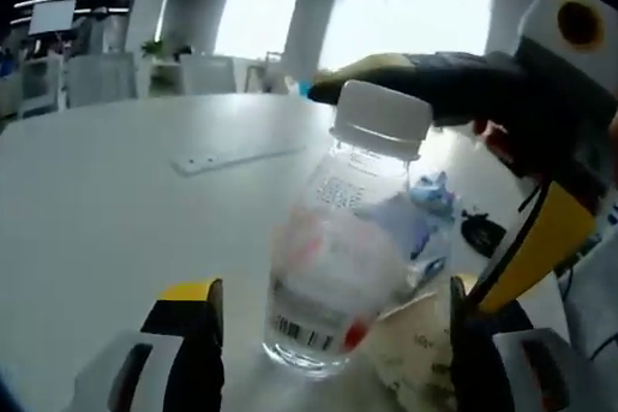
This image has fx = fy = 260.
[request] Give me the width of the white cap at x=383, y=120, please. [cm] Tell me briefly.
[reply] The real-world width of the white cap at x=383, y=120 is close to 2.0 cm.
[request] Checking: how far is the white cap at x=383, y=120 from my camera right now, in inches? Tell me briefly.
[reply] From the viewpoint of this photo, the white cap at x=383, y=120 is 3.0 in away.
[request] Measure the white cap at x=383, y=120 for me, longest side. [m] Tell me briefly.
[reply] The real-world length of the white cap at x=383, y=120 comes to approximately 0.031 m.
